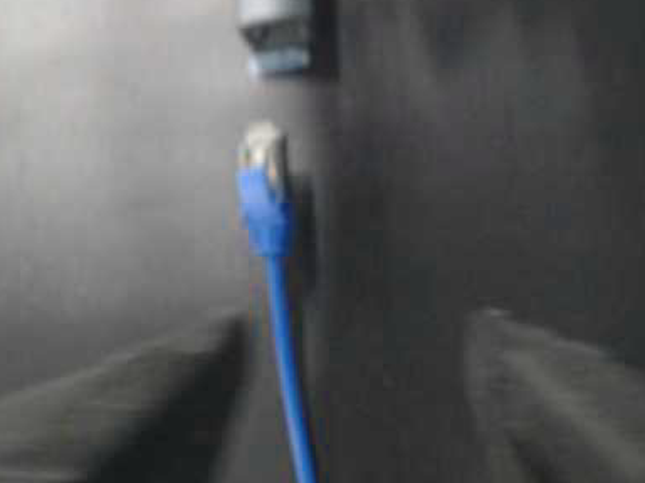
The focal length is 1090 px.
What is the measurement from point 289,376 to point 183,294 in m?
0.040

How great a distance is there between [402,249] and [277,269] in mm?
35

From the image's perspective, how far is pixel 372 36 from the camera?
1.064 feet

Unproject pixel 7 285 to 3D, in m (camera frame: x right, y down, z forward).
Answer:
(-0.090, 0.013, 0.314)

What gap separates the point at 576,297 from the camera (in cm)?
29.5

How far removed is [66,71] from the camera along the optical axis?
0.332m

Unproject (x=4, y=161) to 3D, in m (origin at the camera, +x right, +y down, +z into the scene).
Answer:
(-0.094, -0.023, 0.325)

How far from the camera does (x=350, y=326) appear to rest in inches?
11.81

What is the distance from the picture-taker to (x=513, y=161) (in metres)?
0.308

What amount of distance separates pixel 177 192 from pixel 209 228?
0.049 feet

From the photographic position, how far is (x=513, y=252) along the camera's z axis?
301 mm

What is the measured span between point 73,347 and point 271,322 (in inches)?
2.21

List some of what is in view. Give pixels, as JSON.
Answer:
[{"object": "LAN cable", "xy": [294, 451]}]

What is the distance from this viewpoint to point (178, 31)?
0.332 meters

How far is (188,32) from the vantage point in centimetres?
33.1
